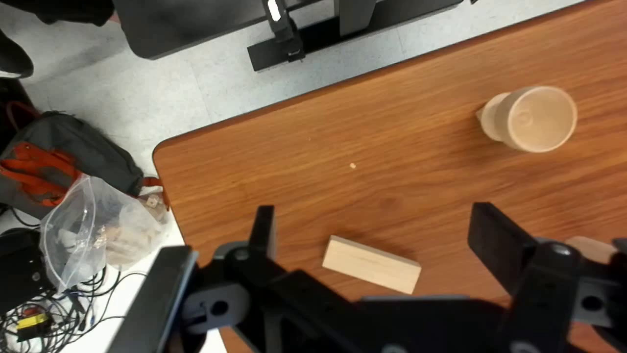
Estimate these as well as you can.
Question: What depth does the camera see pixel (562, 103) at? Use inches. Reply in plain English.
Answer: Along the camera's viewing axis, pixel (562, 103) is 9.7 inches out.

Question: Range to pixel (391, 101)? Use inches. Reply in plain English.
Answer: Pixel (391, 101) is at a depth of 13.1 inches.

Question: From the camera's point of view, is pixel (577, 279) or pixel (445, 196) farther away? Reply in plain English.
Answer: Looking at pixel (445, 196) and pixel (577, 279), the one further back is pixel (445, 196).

Question: Report the depth value at pixel (399, 237). Use inches. Reply in plain English.
Answer: From the look of it, pixel (399, 237) is 14.2 inches from the camera.

Question: Need to know if pixel (253, 156) is further from the camera than pixel (547, 145). Return a boolean.
Answer: true

Question: If you measured straight from pixel (577, 279) to pixel (399, 237) with a ruler, what would you get? Use inches. Reply in plain English.
Answer: distance from pixel (577, 279) to pixel (399, 237) is roughly 10.5 inches

Question: Roughly how far is pixel (391, 101) from pixel (547, 145) in the actual scene? Use inches. Reply in plain English.
Answer: Pixel (391, 101) and pixel (547, 145) are 5.1 inches apart.

